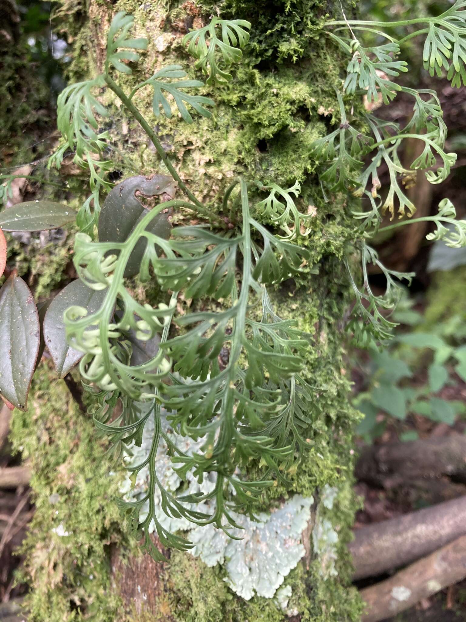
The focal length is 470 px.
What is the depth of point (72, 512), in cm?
23.8
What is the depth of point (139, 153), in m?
0.223
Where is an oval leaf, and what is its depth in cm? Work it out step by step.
Pixel: (133, 212)
Edge pixels: (125, 275), (154, 175)
Size in pixels = √((154 - 125)² + (275 - 175)²) = 104 px
Actual size ≈ 4.4 cm
Distance = focal length · actual size / size in pixels = 470 · 4.4 / 104 = 19.9 cm
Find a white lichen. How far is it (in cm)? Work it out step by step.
Pixel: (213, 543)
Edge pixels: (129, 452), (291, 568)
Size in pixels = √((291 - 129)² + (568 - 452)²) = 199 px
Actual size ≈ 8.7 cm
Distance = focal length · actual size / size in pixels = 470 · 8.7 / 199 = 20.5 cm
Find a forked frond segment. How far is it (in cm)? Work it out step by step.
Pixel: (215, 44)
Edge pixels: (200, 68), (240, 19)
Size in pixels = √((240 - 200)² + (68 - 19)²) = 63 px
Actual size ≈ 2.3 cm
Distance = focal length · actual size / size in pixels = 470 · 2.3 / 63 = 17.2 cm
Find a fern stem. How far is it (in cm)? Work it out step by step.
Pixel: (161, 150)
Edge pixels: (105, 74), (223, 227)
Size in pixels = √((223 - 105)² + (227 - 74)²) = 193 px
Actual size ≈ 6.8 cm
Distance = focal length · actual size / size in pixels = 470 · 6.8 / 193 = 16.6 cm
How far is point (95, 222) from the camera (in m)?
0.195
